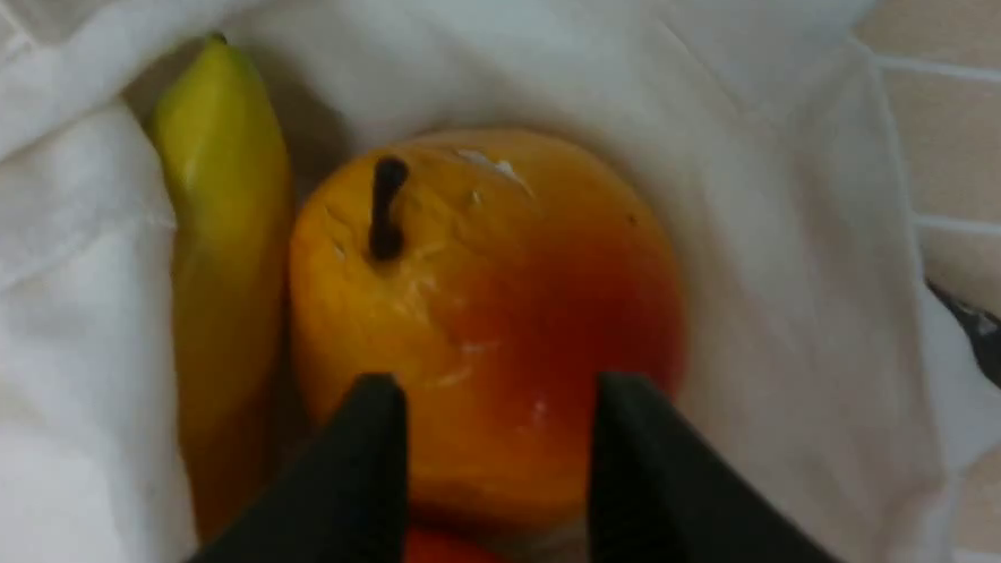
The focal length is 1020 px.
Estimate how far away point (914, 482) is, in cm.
22.6
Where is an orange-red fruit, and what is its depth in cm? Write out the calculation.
Position in the image: (488, 317)
Edge pixels: (482, 130), (494, 530)
Size in the image = sqrt((494 - 482)^2 + (530 - 130)^2) = 400 px
True size: about 6.7 cm
Distance from the camera = focal length * true size / size in the image = 1020 * 6.7 / 400 = 17.1 cm
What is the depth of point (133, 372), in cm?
14.8
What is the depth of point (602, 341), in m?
0.167
